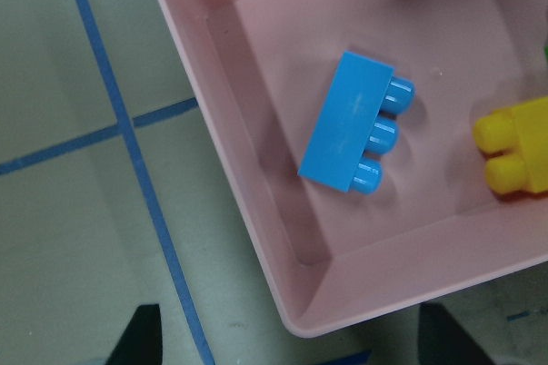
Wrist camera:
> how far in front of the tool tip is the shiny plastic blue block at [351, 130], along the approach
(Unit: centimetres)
15 centimetres
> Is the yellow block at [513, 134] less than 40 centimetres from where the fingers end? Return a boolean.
true
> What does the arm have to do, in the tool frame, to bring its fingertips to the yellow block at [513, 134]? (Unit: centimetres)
right: 16 centimetres, then up: 6 centimetres, then forward: 14 centimetres
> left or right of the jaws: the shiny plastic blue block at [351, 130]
right
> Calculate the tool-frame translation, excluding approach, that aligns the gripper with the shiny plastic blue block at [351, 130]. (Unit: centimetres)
right: 5 centimetres, then up: 6 centimetres
